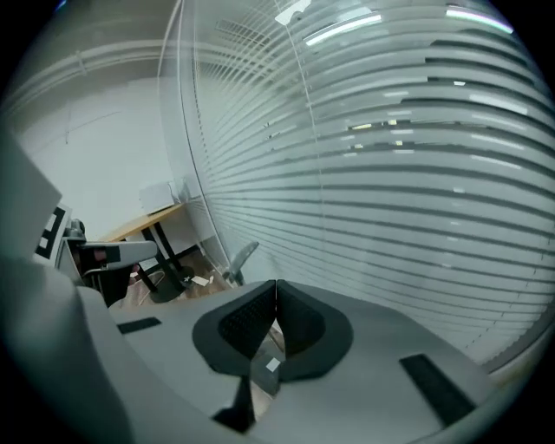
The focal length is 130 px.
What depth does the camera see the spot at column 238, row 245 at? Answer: 0.479 m
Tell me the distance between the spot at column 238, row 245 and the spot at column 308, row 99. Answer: 0.472 m
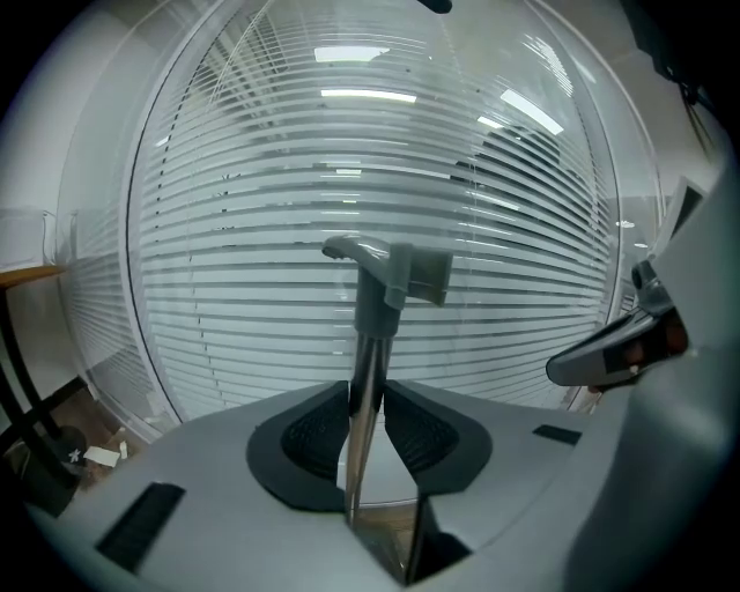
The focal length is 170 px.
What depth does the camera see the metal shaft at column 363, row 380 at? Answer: 0.094 m
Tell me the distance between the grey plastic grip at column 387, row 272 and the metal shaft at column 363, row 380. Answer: 0.063 m
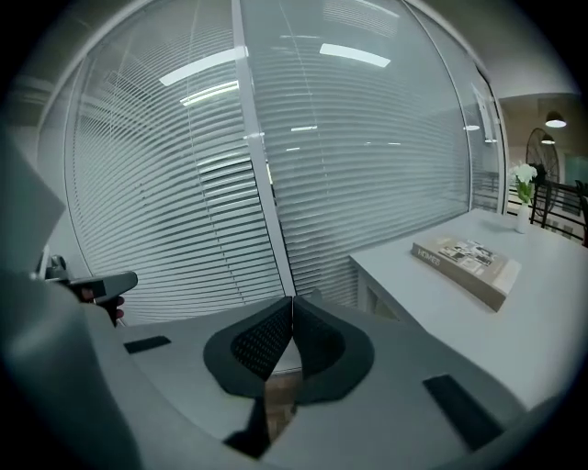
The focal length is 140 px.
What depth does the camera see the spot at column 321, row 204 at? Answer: 0.361 m
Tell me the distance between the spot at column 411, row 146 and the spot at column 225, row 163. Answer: 0.562 m
